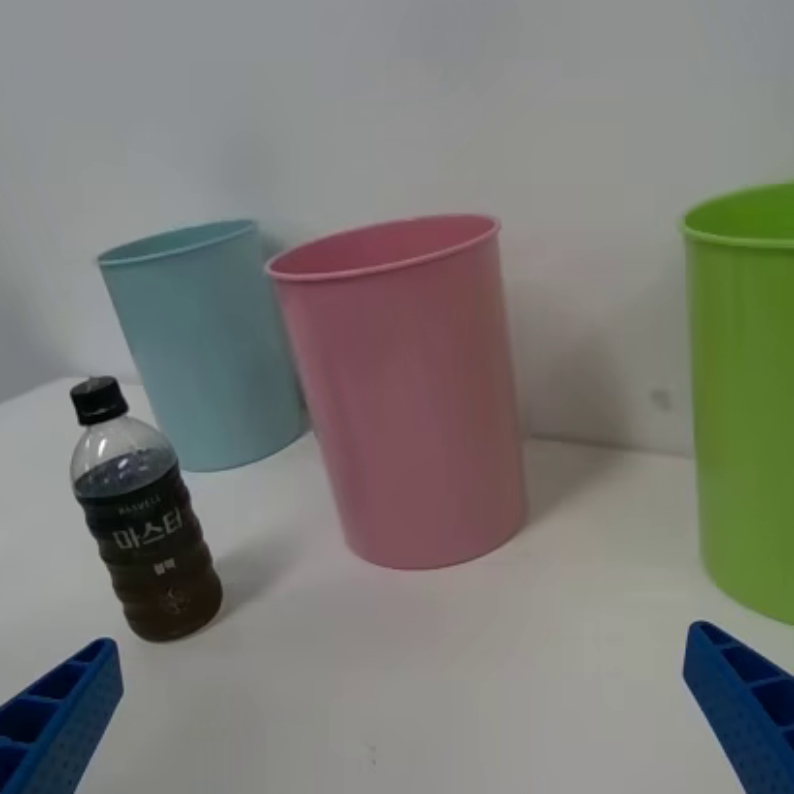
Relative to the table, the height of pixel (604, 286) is 141 millimetres.
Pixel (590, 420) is 21 millimetres above the table.
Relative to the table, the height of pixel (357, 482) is 71 millimetres.
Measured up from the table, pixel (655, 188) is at 215 millimetres.
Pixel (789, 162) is 225 millimetres above the table.
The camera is 314 millimetres above the table.
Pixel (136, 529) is 91 millimetres above the table.
